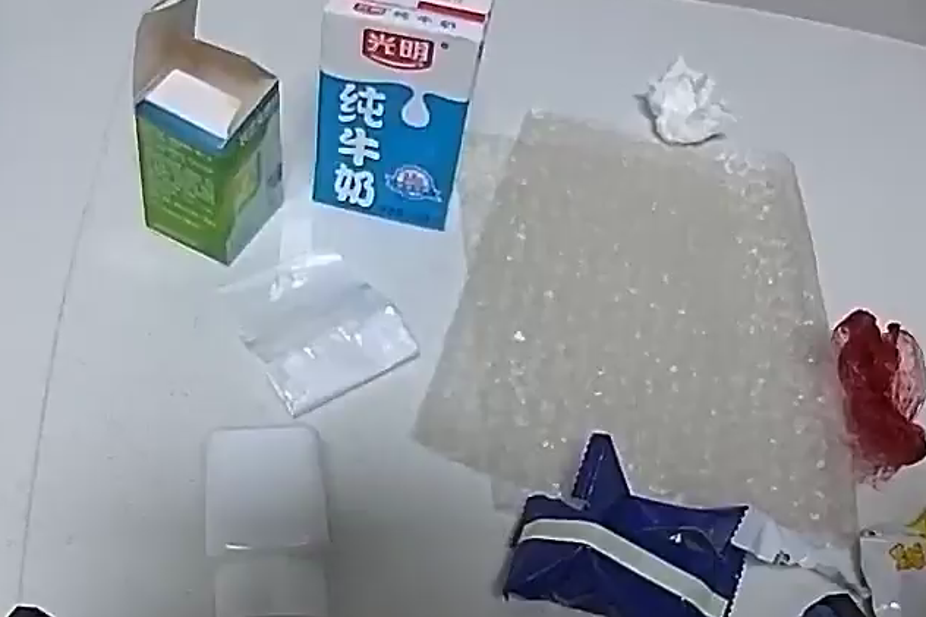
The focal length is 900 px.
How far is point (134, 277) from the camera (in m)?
0.38
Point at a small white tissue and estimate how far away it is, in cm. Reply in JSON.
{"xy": [677, 101], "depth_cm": 47.3}
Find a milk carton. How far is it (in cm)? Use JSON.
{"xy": [402, 35], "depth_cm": 33.4}
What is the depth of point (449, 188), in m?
0.39
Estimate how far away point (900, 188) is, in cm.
48.8
